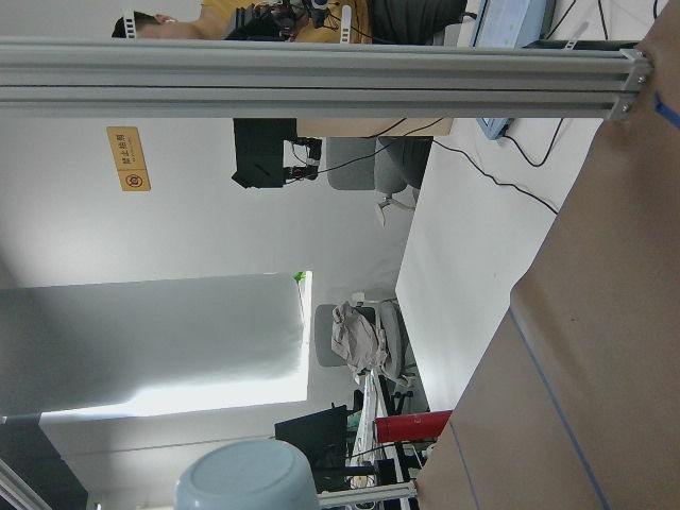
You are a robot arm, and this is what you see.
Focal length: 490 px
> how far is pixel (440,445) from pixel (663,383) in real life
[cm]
73.3 cm
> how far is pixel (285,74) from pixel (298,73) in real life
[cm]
1.1 cm
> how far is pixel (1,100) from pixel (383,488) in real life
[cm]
126.4 cm
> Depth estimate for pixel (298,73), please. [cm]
43.8 cm
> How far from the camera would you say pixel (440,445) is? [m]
1.155 m
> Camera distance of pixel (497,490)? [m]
0.880 m
